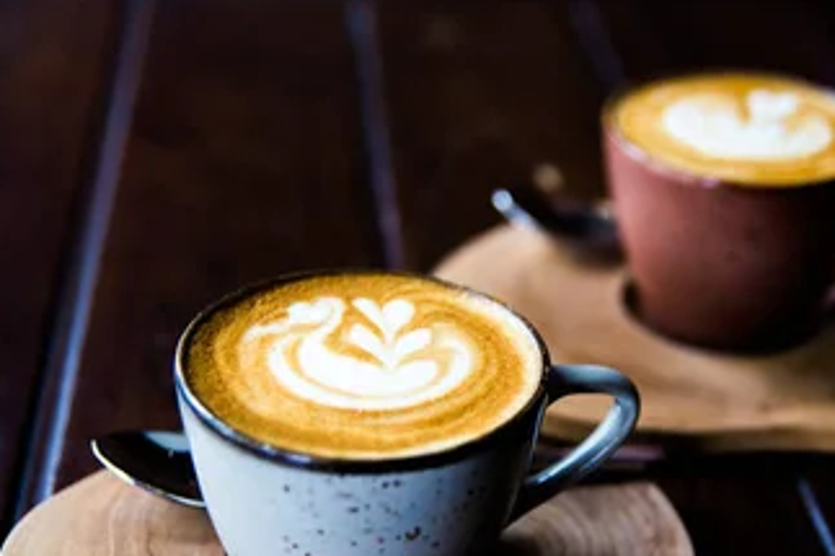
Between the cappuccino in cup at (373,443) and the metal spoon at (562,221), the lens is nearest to the cappuccino in cup.
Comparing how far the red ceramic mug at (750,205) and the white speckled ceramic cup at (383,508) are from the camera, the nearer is the white speckled ceramic cup.
